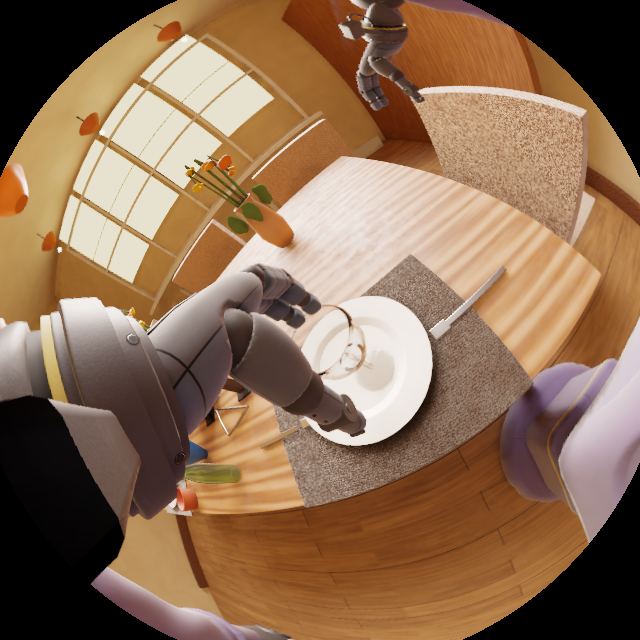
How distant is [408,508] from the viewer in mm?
663

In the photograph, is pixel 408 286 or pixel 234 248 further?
pixel 234 248

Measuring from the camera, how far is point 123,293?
2.352 metres

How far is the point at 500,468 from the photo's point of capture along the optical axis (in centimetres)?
50.7

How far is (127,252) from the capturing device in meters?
1.919

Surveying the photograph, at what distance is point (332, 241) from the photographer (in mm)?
568

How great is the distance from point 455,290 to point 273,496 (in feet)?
1.820

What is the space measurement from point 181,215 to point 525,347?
3159 mm

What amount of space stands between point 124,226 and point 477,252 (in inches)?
129.81

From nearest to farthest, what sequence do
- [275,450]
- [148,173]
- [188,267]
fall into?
[275,450], [188,267], [148,173]

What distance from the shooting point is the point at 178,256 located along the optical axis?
7.634 feet

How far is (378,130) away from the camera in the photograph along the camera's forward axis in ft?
6.775

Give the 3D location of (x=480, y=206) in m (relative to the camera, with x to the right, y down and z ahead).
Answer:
(0.348, -0.246, 0.317)

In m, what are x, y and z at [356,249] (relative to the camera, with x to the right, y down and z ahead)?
(0.090, -0.174, 0.495)

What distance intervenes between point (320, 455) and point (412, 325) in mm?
280

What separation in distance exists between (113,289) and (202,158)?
8.117 feet

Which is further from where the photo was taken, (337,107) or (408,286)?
(337,107)

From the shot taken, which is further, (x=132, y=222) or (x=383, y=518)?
(x=132, y=222)

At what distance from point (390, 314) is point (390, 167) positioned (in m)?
0.564

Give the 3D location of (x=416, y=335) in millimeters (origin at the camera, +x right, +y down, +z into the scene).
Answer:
(151, 24, 305)

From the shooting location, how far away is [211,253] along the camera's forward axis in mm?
1237

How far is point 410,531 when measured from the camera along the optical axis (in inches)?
23.00

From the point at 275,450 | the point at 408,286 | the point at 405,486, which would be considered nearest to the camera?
the point at 408,286
